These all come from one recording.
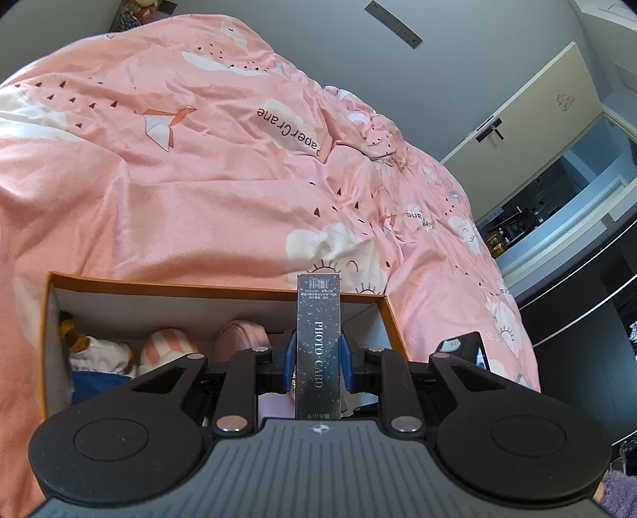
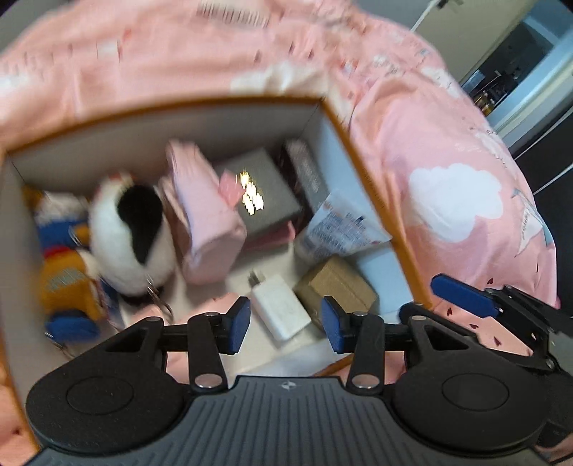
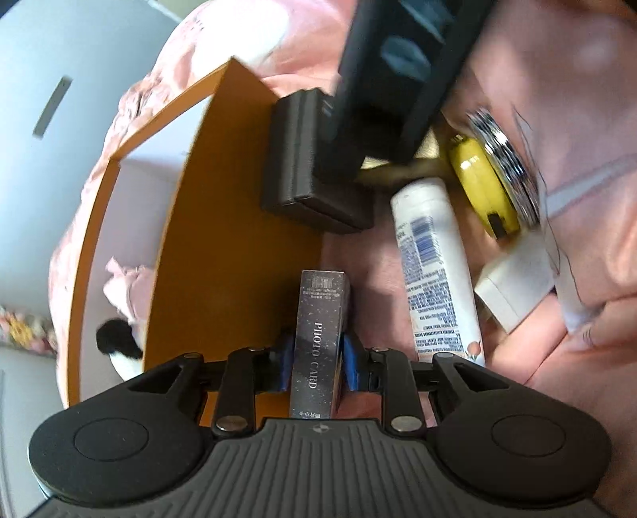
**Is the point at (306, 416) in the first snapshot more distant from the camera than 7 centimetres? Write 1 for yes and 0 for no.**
1

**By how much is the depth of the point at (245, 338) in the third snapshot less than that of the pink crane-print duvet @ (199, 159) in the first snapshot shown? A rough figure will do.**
22 centimetres

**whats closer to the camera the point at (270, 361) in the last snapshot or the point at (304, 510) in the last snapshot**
The point at (304, 510) in the last snapshot

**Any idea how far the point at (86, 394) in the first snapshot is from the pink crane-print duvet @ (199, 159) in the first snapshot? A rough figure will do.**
Around 33 centimetres

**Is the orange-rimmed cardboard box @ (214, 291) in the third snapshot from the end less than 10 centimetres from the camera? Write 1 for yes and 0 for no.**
0

